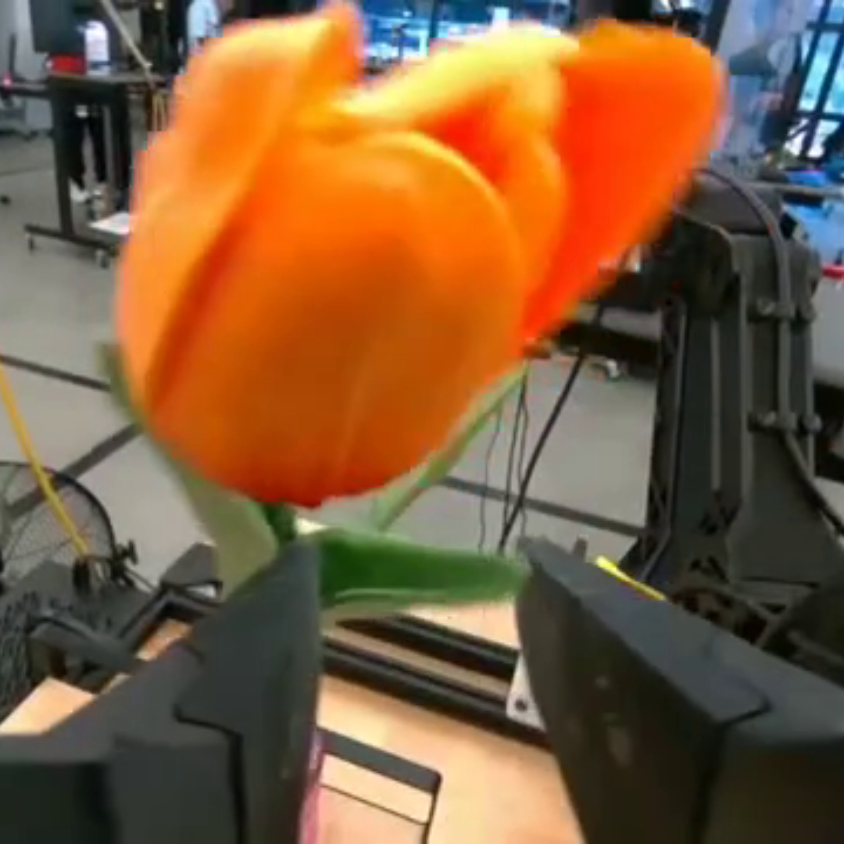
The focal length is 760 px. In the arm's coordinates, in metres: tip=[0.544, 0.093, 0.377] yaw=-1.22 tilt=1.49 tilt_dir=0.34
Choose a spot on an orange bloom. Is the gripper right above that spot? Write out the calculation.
Orange bloom: at (383, 259)
Spot straight below the gripper: (411, 561)
Offset right in the image ~ -0.009 m
Offset up in the image ~ -0.005 m, after correcting for the viewing angle (in raw pixels, the point is above the landing spot)
Image right, in the arm's axes = (cos(yaw), sin(yaw)) = (cos(-1.22), sin(-1.22)) = (0.344, -0.939)
Image up, in the arm's axes = (-sin(yaw), cos(yaw)) = (0.939, 0.344)
Move = offset right * image right + offset up * image up = -0.009 * (0.344, -0.939) + (-0.005) * (0.939, 0.344) = (-0.008, 0.007) m
Target = tip + move = (0.544, 0.093) + (-0.008, 0.007) = (0.536, 0.100) m
Length of the move = sqrt((-0.008)**2 + 0.007**2) = 0.011 m
Lined up (within 0.02 m)? 0.011 < 0.02, so yes
